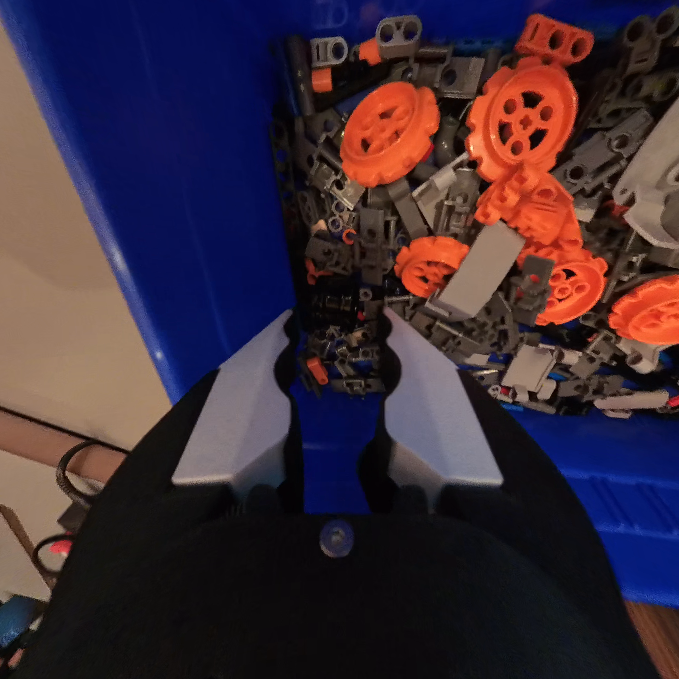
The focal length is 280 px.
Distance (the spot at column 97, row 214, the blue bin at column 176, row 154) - 2.9 cm.
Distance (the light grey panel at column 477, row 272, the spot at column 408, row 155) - 5.8 cm.
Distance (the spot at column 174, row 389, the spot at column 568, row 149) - 16.8 cm.
